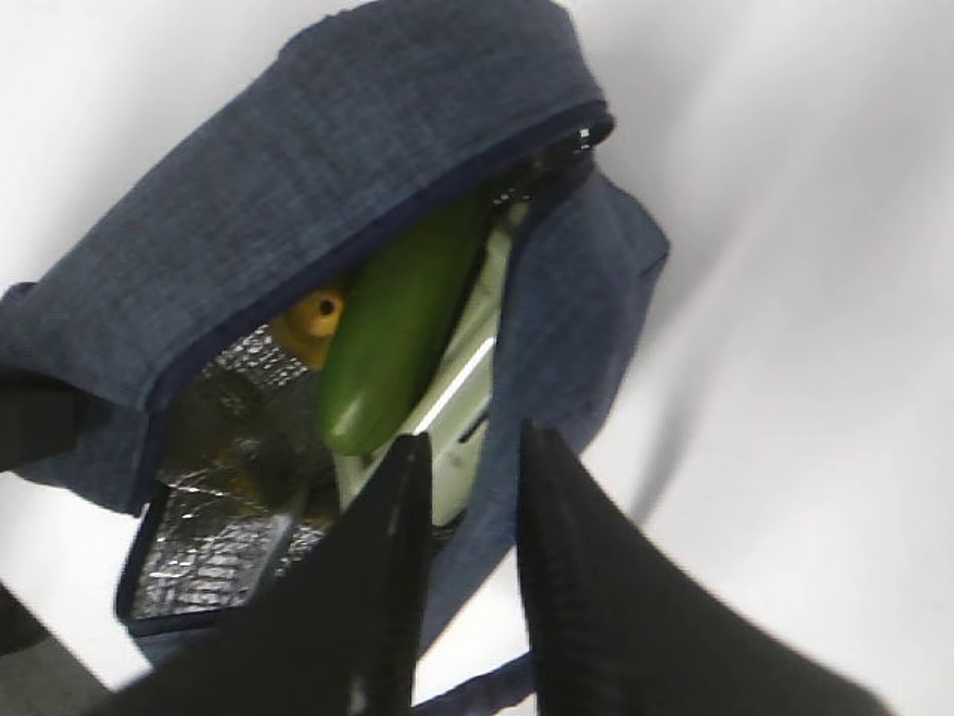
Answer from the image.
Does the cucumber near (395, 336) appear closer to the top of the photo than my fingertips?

yes

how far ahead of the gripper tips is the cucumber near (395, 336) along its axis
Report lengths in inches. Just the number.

5.3

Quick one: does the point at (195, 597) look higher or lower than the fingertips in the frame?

lower

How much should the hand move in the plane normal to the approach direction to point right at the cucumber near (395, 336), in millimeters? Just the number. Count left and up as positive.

25, -35

